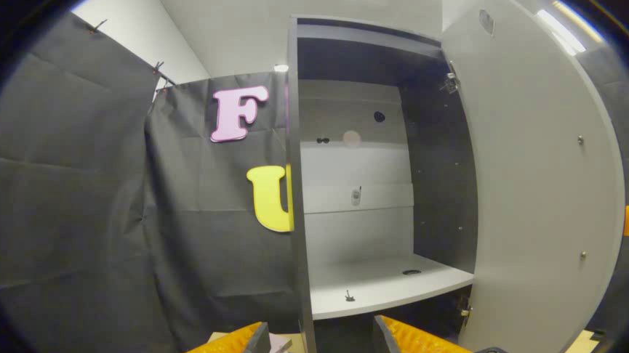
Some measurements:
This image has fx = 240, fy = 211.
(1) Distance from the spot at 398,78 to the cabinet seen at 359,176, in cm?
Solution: roughly 40.0 cm
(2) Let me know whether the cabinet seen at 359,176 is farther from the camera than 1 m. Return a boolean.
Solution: false
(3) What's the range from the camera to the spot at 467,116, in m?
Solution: roughly 0.431 m
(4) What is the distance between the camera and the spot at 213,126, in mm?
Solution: roughly 1042 mm
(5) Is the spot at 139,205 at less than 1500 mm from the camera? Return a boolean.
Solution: true
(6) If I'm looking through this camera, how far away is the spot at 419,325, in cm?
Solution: roughly 49.3 cm
